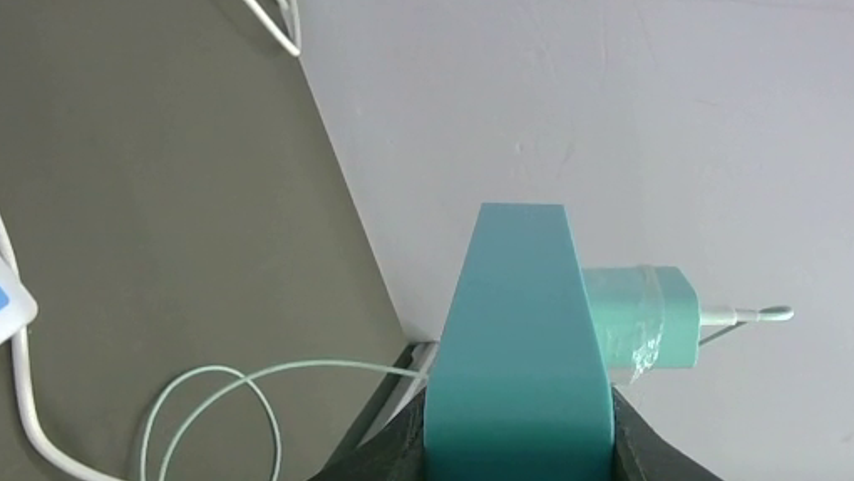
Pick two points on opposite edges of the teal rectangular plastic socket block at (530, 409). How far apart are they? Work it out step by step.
Physical span ≈ 3.0 cm
Edges: (426, 409), (612, 409)
Span in pixels = 612 − 426 = 186 px
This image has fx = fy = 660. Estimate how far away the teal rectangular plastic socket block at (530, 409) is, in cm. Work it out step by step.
Depth = focal length × physical span / span in pixels = 660 × 3.0 / 186 = 10.6 cm
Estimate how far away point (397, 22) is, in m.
0.616
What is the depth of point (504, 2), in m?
0.585
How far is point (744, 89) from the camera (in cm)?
57.5
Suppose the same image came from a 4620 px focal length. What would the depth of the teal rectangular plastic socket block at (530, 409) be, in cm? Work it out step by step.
Depth = focal length × physical span / span in pixels = 4620 × 3.0 / 186 = 74.5 cm
